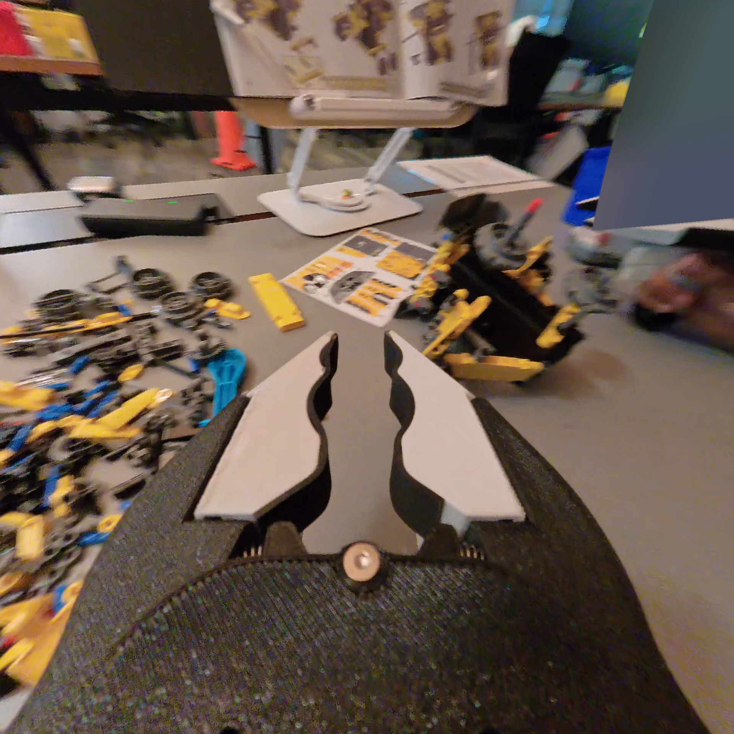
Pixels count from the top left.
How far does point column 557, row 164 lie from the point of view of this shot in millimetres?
2574
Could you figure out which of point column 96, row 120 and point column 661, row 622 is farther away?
point column 96, row 120
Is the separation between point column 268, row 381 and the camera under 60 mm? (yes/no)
no
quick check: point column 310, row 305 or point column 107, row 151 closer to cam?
point column 310, row 305
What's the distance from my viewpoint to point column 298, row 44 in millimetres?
293
